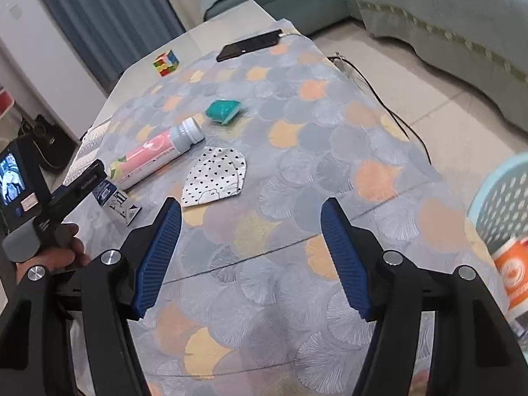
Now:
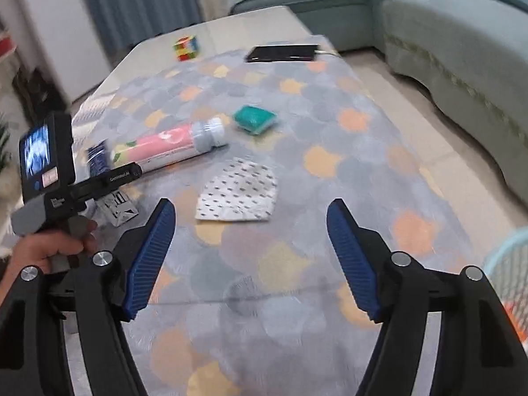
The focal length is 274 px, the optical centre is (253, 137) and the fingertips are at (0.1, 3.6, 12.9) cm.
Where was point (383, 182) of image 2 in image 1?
[342, 139]
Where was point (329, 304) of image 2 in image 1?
[298, 261]
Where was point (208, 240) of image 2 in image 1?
[193, 223]
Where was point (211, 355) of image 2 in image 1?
[201, 321]
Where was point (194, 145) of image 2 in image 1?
[174, 147]
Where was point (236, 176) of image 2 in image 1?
[209, 163]
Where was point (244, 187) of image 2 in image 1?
[217, 171]
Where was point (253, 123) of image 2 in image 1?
[222, 114]
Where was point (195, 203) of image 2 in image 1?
[180, 194]
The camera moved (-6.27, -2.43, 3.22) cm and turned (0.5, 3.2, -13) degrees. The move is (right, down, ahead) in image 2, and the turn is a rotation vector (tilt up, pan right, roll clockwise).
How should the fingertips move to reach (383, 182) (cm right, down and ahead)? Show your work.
Match in image 1: (342, 139)
Lens distortion: too large to triangulate
Estimated depth: about 27.7 cm
Right of the camera: about 14.4 cm
Down from the camera: about 5.0 cm
From the fingertips = (right, down, depth) - fingertips = (14.4, 5.0, 27.7) - (0.1, 3.6, 12.9) = (14.3, 1.4, 14.8) cm
If I closed now, would that point be between the fingertips? no
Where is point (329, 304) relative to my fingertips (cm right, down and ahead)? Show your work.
Match in image 1: (298, 261)
Lens distortion: too large to triangulate
Estimated depth: about 19.1 cm
Right of the camera: about 6.4 cm
Down from the camera: about 14.0 cm
From the fingertips = (right, down, depth) - fingertips = (6.4, 14.0, 19.1) - (0.1, 3.6, 12.9) = (6.3, 10.4, 6.2) cm
If I closed now, would that point be between the fingertips? no
